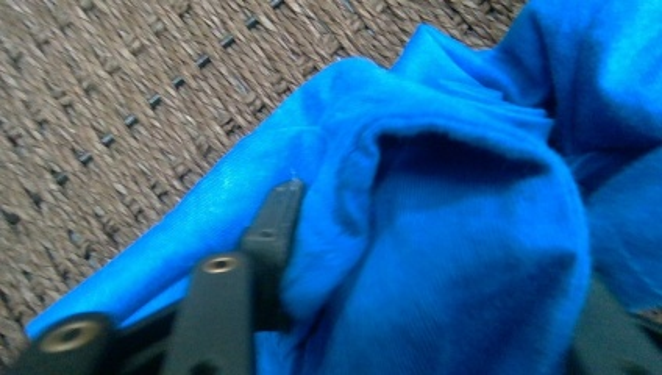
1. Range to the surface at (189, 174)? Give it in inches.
5.0 inches
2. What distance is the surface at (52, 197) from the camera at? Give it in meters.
0.124 meters
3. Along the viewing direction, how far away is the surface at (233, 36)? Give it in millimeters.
130 millimeters
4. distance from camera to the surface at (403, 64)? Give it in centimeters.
10.4 centimeters
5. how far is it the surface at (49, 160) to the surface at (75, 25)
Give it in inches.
2.1 inches
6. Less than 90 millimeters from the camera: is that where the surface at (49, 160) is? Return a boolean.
False
